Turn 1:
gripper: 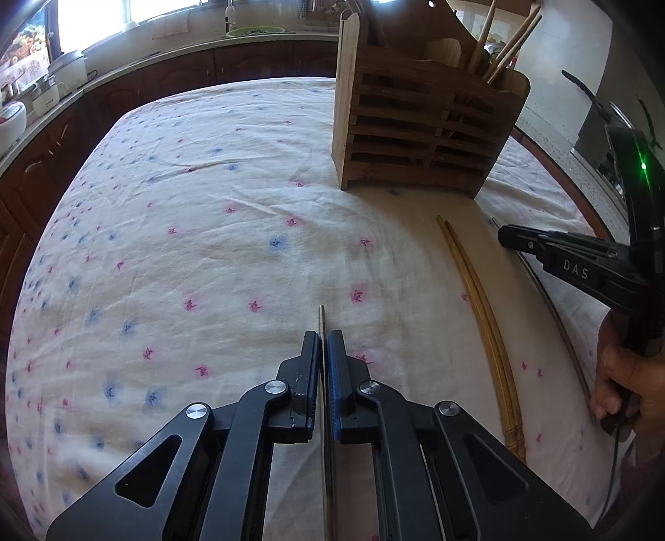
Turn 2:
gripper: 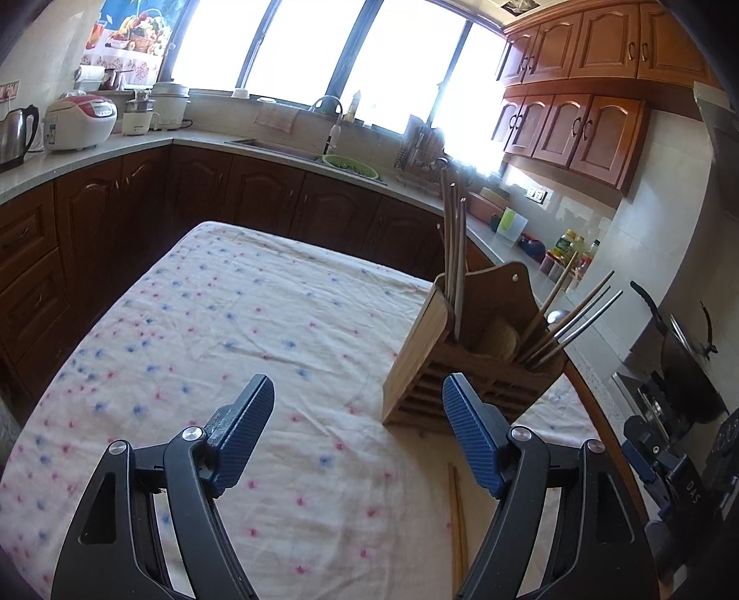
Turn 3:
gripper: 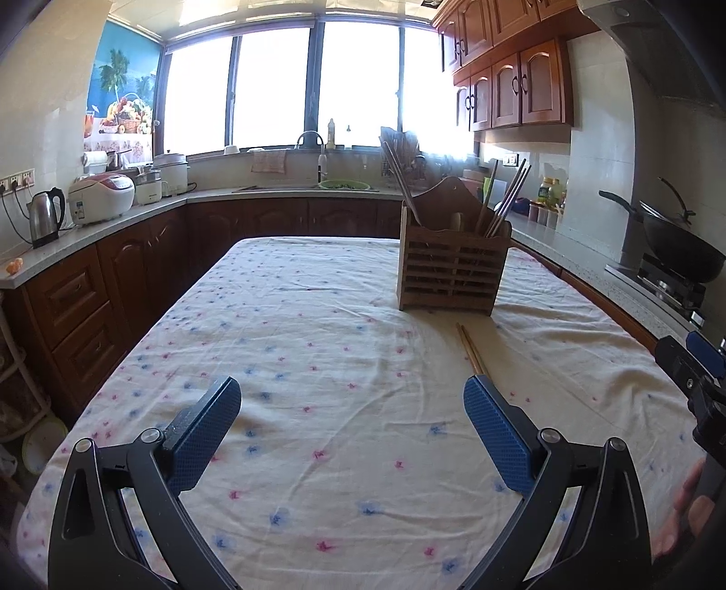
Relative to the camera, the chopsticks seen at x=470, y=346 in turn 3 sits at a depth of 299 millimetres.
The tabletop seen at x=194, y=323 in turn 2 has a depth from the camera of 284 millimetres.
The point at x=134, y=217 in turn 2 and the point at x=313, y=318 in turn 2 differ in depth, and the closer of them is the point at x=313, y=318 in turn 2.
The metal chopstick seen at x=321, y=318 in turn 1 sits 136 millimetres from the camera.
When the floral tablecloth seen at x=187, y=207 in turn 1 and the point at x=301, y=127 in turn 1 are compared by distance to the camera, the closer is the floral tablecloth seen at x=187, y=207 in turn 1.
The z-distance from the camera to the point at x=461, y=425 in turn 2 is 91 millimetres.
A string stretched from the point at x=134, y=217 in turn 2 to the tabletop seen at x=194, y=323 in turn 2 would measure 1103 millimetres.
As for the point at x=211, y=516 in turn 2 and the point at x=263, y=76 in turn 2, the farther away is the point at x=263, y=76 in turn 2.
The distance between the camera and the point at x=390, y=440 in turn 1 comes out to 52 millimetres.
